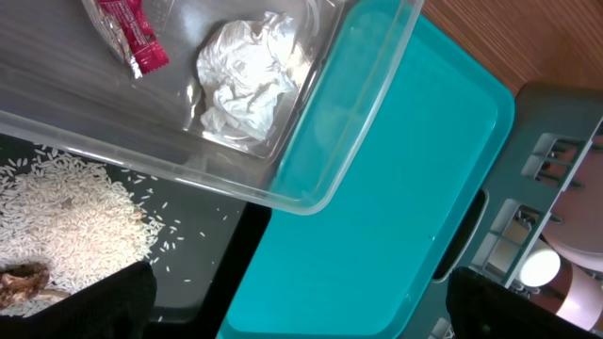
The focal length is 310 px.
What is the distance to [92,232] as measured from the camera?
0.254 metres

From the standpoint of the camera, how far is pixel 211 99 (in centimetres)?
22.5

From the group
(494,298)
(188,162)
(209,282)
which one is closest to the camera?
(494,298)

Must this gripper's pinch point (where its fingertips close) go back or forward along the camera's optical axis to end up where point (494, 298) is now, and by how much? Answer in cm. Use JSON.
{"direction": "back", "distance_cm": 2.2}

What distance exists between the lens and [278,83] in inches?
8.88

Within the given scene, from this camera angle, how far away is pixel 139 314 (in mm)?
87

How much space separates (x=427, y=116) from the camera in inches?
14.65

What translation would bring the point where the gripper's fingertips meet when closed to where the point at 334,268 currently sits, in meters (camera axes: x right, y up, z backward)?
(0.041, -0.091, -0.292)

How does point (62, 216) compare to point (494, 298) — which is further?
point (62, 216)

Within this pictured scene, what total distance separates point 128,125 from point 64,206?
0.082 m

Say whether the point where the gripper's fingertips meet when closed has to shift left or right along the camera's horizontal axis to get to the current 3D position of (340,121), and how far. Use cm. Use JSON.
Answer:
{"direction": "right", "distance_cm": 3.0}

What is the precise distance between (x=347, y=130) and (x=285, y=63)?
0.223 ft

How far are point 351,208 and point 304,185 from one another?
0.145 m

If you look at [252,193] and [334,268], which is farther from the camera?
[334,268]

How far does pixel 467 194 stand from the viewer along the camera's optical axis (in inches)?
17.30

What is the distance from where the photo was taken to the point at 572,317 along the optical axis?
0.431m

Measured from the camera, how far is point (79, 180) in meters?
0.240

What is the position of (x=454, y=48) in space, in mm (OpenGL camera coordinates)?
(170, 137, -340)

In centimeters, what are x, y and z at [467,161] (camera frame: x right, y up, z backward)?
(23.2, 1.3, -42.8)

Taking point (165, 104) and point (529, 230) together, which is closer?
point (165, 104)

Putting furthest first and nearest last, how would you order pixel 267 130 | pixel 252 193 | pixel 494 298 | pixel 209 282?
pixel 209 282 > pixel 267 130 > pixel 252 193 > pixel 494 298

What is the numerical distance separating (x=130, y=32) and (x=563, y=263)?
61.1 cm

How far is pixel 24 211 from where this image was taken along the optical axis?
230 mm

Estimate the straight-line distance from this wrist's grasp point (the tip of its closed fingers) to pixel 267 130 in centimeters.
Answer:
15.8

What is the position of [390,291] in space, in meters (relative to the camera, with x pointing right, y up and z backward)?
(0.129, -0.178, -0.448)

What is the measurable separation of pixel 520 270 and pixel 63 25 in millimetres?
534

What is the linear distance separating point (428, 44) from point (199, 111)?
10.08 inches
